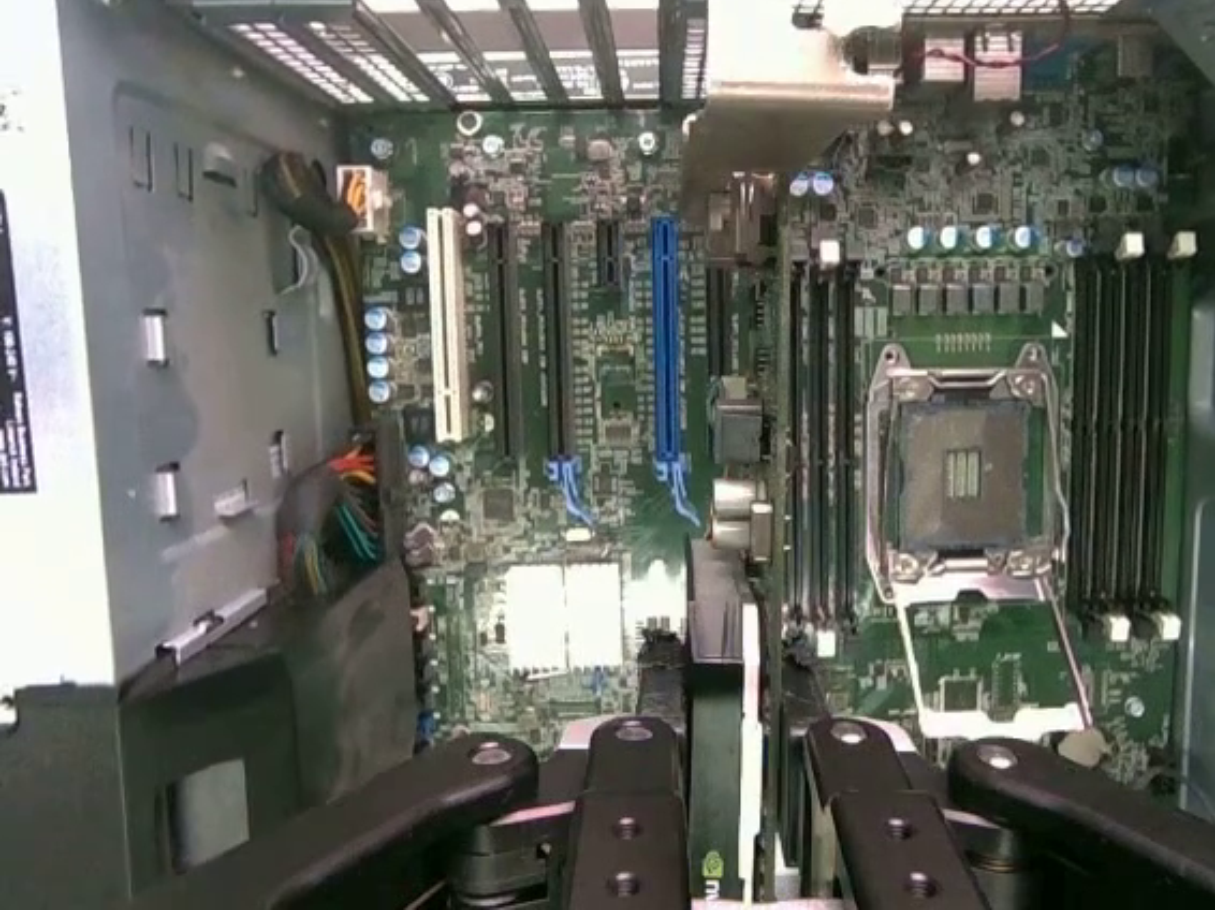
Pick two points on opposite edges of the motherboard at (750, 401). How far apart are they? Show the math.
Real size ≈ 31.6 cm
Endpoints: (369, 391), (1180, 414)
Apparent size = √((1180 − 369)² + (414 − 391)²) = 811 px
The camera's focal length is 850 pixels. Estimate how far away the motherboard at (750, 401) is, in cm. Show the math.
Depth = focal length × real size ÷ apparent size = 850 × 31.6 ÷ 811 = 33.1 cm
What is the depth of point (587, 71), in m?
0.278
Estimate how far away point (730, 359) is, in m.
0.326
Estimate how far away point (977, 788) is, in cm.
9.5
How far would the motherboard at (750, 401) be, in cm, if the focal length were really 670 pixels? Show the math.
Depth = focal length × real size ÷ apparent size = 670 × 31.6 ÷ 811 = 26.1 cm
